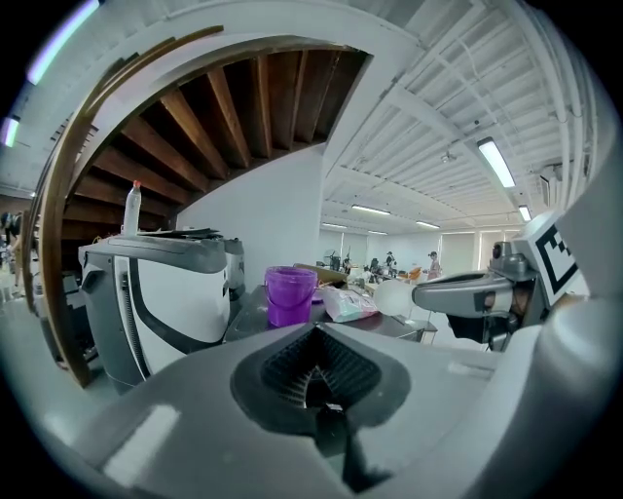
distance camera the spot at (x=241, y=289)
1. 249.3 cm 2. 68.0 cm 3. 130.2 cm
3
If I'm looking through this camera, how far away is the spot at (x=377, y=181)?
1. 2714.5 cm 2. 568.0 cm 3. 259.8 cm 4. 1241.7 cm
3
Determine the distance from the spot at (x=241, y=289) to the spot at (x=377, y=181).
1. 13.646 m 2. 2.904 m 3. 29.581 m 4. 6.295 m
2
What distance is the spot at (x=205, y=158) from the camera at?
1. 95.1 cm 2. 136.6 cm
1
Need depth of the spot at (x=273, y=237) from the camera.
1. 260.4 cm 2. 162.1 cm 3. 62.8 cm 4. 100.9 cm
2
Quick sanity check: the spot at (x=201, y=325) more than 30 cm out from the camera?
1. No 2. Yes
2
